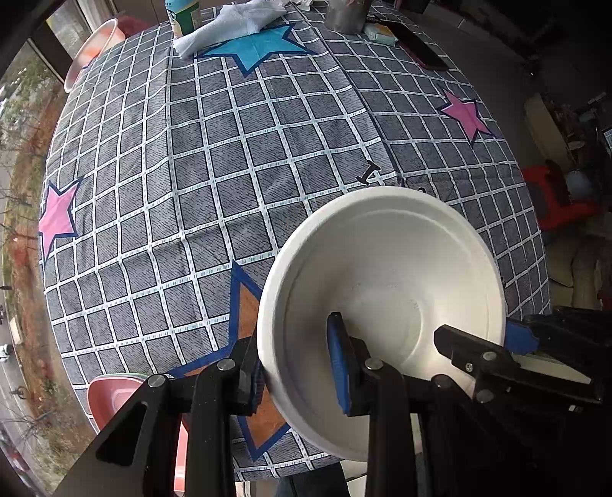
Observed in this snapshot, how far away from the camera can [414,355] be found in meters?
0.139

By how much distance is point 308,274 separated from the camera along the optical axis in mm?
119

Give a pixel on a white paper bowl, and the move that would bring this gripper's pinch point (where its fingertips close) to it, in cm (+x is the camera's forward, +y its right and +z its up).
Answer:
(386, 267), offset (0.9, 5.3, 3.0)

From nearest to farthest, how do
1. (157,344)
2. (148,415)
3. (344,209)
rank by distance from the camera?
(148,415) < (344,209) < (157,344)

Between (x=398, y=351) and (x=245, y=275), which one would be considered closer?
(x=398, y=351)

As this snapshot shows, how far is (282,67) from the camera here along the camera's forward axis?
26.5 cm

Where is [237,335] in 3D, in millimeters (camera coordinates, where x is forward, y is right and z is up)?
(231, -66, -78)

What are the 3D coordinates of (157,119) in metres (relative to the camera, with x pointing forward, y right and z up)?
(0.237, -0.200, 0.196)

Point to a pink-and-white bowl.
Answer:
(91, 50)

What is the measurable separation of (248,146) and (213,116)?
0.240 ft

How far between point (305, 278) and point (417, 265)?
7.5 cm

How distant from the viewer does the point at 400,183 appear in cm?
25.3

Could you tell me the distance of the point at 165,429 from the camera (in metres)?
0.053

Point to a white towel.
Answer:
[229, 27]

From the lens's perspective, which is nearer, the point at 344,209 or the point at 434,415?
the point at 434,415

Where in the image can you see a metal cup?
(346, 15)

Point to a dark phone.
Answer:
[419, 46]

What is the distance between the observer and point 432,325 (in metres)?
0.139

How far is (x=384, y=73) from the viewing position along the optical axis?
284 mm

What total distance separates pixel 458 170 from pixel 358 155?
0.550ft

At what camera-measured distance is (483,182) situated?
28.4cm

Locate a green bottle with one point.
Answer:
(183, 15)

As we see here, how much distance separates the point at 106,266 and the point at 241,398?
0.894ft
